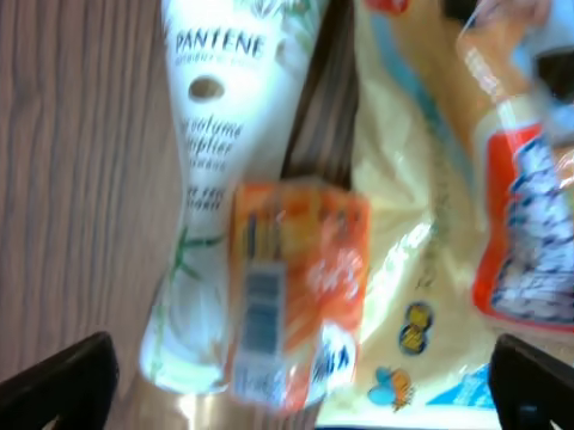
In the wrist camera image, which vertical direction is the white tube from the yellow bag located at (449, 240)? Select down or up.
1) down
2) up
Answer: 2
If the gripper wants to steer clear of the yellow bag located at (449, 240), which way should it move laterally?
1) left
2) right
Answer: 1
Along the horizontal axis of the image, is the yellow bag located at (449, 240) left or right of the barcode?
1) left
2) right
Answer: 2
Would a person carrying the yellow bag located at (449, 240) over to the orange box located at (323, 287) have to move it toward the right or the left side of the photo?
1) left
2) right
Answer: 1
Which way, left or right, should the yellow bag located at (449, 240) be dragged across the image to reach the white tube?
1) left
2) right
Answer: 1
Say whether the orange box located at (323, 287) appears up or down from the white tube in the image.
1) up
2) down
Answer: 2
